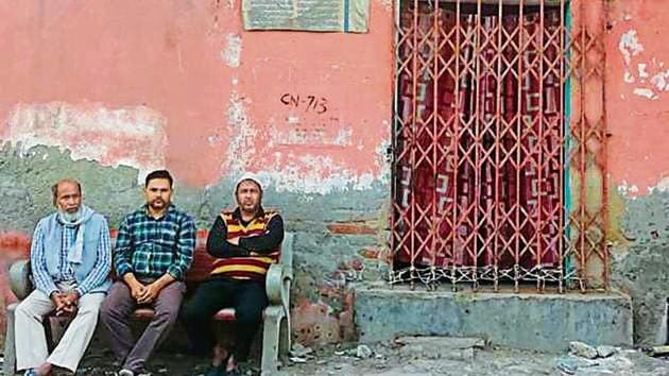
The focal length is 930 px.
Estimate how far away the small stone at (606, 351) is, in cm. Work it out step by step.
Endpoints: (596, 351), (617, 351)
Physical size ~ 13.5 cm
Apparent size = 617 - 596 = 21 px
Distance from the camera = focal length * physical size / apparent size = 930 * 13.5 / 21 = 597.9 cm
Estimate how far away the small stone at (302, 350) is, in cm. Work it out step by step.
Endpoints: (290, 350), (312, 350)
Physical size ~ 15.4 cm
Apparent size = 312 - 290 = 22 px
Distance from the camera = focal length * physical size / apparent size = 930 * 15.4 / 22 = 651.0 cm
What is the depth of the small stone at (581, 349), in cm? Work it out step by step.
Endpoints: (568, 346), (597, 353)
Physical size ~ 20.1 cm
Apparent size = sqrt((597 - 568)**2 + (353 - 346)**2) = 30 px
Distance from the camera = focal length * physical size / apparent size = 930 * 20.1 / 30 = 623.1 cm
